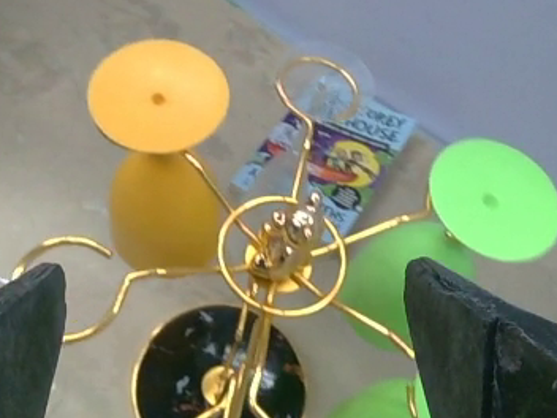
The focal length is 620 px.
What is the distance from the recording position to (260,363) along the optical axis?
359 millimetres

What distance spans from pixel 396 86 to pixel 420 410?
1.801ft

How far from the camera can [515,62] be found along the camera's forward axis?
25.62 inches

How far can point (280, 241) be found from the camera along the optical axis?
0.298 m

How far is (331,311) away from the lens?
2.049 ft

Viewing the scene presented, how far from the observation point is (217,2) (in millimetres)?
801

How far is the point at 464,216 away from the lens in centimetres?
33.5

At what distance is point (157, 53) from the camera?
342mm

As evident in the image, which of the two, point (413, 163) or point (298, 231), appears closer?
point (298, 231)

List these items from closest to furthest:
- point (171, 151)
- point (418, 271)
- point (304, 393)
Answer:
1. point (418, 271)
2. point (171, 151)
3. point (304, 393)

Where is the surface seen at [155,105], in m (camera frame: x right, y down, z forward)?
(-0.066, -0.055, 0.329)

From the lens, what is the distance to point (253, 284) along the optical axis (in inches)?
12.39

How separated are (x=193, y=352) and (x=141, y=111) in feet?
0.961

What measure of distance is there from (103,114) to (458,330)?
0.810ft

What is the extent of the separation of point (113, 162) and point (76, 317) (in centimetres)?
17.5

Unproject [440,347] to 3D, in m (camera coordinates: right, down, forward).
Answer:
(0.033, 0.029, 0.130)

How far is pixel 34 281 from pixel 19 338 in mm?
17

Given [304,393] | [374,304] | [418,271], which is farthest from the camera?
[304,393]

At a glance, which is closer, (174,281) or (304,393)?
(304,393)

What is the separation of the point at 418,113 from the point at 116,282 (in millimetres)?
412

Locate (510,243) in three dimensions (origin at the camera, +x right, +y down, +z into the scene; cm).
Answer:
(12.0, 1.8, 33.1)

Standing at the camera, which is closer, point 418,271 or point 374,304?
point 418,271

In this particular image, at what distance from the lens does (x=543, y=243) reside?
0.333 m
